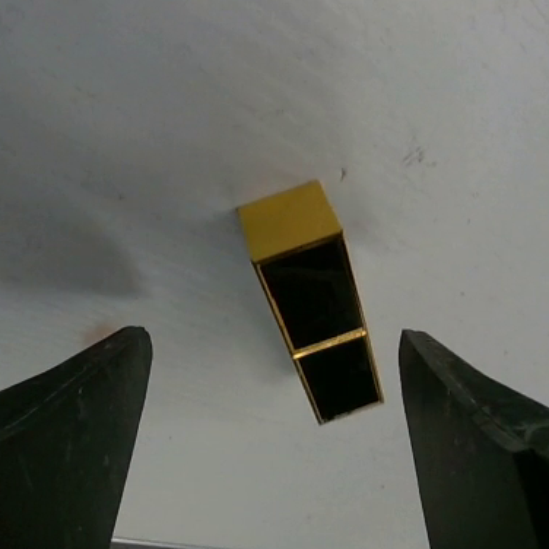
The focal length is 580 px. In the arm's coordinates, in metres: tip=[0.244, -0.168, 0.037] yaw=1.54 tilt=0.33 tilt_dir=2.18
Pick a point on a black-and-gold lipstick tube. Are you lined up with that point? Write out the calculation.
Black-and-gold lipstick tube: pixel (310, 304)
Going straight down, the gripper lands at: (251, 280)
Error right in the picture: about 0.011 m
Error up in the picture: about 0.008 m, ignoring height (the point only appears below the landing spot because of the viewpoint)
Picture right, in the arm's axes = (cos(yaw), sin(yaw)) = (cos(1.54), sin(1.54)) = (0.031, 1.000)
Picture up, in the arm's axes = (-sin(yaw), cos(yaw)) = (-1.000, 0.031)
Move = error right * picture right + error up * picture up = 0.011 * (0.031, 1.000) + 0.008 * (-1.000, 0.031) = (-0.008, 0.011) m
Target = tip + move = (0.244, -0.168) + (-0.008, 0.011) = (0.236, -0.157) m
Length of the move = sqrt((-0.008)^2 + 0.011^2) = 0.014 m
Lined up (within 0.02 m)? 0.014 < 0.02, so yes
